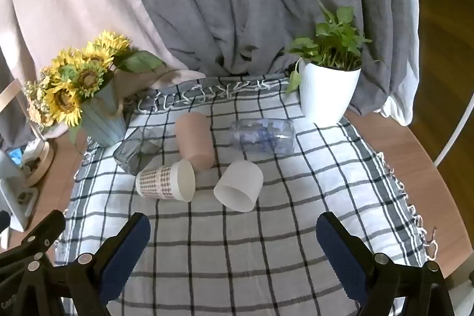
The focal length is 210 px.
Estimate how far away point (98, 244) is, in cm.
30.9
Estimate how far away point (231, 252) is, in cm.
29.5
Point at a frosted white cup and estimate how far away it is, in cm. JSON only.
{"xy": [238, 188], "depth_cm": 29.8}
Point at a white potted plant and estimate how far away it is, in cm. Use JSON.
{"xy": [327, 76], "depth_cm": 35.5}
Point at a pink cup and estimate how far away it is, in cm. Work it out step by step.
Position in the image: (192, 127)
Edge pixels: (177, 144), (212, 138)
Apparent span = √((212 − 177)² + (144 − 138)²) = 36 px
Real span ≈ 6.7 cm
Depth = focal length × real span / apparent span = 210 × 6.7 / 36 = 39.1 cm
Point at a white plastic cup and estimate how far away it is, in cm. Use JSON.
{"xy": [173, 181], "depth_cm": 31.8}
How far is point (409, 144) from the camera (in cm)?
39.8
